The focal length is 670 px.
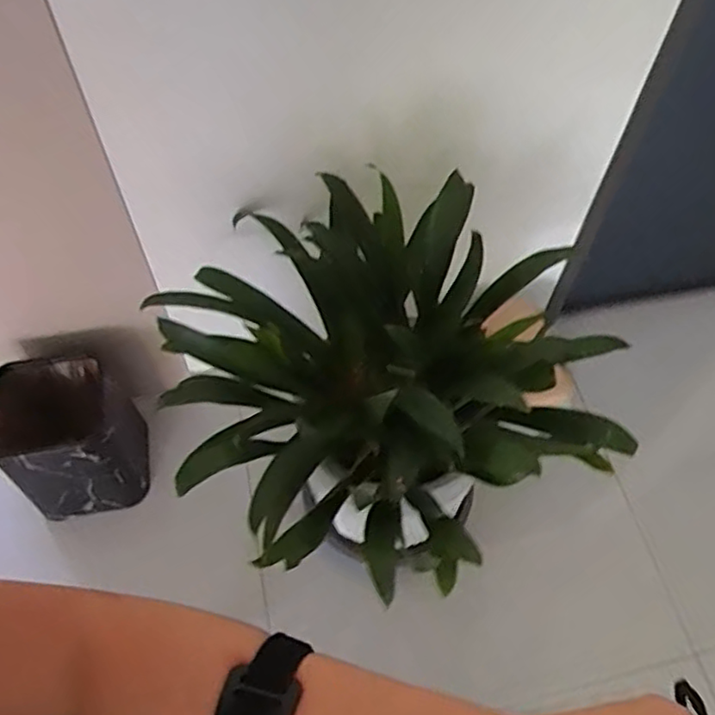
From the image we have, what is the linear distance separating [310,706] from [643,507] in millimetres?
2010

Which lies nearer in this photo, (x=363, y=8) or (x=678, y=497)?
(x=363, y=8)

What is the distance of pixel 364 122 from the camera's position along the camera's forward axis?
37.55 inches

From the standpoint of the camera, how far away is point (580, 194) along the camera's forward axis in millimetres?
1269

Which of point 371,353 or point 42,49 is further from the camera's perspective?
point 371,353

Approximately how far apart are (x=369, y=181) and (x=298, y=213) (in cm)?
15.4

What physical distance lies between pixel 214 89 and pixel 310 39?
12.8cm

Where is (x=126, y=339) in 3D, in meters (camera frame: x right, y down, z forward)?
(-0.444, -0.035, 1.302)

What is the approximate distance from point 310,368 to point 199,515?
0.613 metres

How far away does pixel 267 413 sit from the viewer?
3.080ft

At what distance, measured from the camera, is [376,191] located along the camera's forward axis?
109.8 cm

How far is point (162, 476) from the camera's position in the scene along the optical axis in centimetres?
143.9

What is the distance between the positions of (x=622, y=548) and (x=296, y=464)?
159.8 centimetres

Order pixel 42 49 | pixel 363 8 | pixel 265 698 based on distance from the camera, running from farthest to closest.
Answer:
pixel 363 8 → pixel 42 49 → pixel 265 698

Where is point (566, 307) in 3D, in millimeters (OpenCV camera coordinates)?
(543, -132, 1715)

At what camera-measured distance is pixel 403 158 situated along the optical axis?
1071mm

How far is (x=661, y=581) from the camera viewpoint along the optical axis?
2.057 meters

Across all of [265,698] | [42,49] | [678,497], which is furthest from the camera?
[678,497]

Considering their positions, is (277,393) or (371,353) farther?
(371,353)

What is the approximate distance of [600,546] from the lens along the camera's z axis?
7.041ft

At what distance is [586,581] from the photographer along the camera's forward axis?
216.2cm

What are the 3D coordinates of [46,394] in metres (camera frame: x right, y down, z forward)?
(-0.565, 0.067, 1.237)

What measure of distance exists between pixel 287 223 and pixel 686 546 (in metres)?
1.624
